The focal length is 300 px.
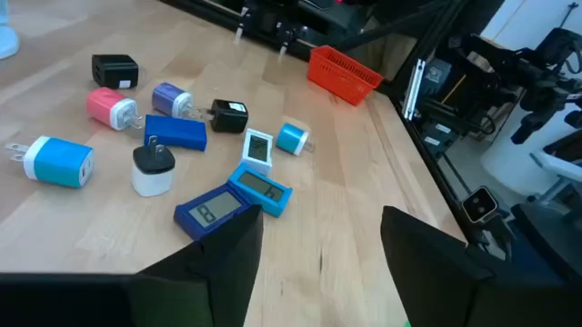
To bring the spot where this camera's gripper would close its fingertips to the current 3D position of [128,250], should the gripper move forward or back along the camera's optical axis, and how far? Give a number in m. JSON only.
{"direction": "forward", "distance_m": 0.107}

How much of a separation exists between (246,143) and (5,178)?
213 millimetres

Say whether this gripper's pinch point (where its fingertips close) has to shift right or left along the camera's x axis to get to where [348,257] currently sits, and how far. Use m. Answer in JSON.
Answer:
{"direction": "right", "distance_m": 0.046}

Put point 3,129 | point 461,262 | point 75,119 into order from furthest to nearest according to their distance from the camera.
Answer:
point 75,119 > point 3,129 > point 461,262

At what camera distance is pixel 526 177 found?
3.120m

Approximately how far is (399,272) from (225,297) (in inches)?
2.11

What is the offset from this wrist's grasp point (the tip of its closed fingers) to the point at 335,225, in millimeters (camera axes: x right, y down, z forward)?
(36, 47, 219)

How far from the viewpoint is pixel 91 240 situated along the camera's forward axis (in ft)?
0.693

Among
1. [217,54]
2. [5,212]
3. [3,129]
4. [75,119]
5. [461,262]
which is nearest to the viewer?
[461,262]

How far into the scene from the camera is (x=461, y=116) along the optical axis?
902 millimetres

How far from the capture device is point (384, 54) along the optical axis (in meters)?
0.820

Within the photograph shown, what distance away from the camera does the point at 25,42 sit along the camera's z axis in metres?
0.351

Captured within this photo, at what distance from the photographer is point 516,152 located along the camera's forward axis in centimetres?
316.0

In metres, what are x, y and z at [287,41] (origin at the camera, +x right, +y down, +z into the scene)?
(-0.014, -0.303, 0.711)

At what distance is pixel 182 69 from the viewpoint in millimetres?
458

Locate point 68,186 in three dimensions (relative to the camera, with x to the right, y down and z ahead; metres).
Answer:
(-0.182, 0.016, 0.235)

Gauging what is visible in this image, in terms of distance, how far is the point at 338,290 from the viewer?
0.873 ft

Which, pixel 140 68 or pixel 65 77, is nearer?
pixel 65 77

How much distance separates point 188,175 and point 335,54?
1.705 feet

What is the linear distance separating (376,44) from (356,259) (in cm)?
67.9

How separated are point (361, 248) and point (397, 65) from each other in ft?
2.167

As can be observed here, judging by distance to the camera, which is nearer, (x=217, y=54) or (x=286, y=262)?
(x=286, y=262)

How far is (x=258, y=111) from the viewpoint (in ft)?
1.490

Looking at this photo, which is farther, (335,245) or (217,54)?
(217,54)

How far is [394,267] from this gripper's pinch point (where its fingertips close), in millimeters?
30

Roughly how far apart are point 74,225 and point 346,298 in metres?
0.227

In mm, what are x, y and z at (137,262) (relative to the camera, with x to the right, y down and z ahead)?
(-114, 70, 213)
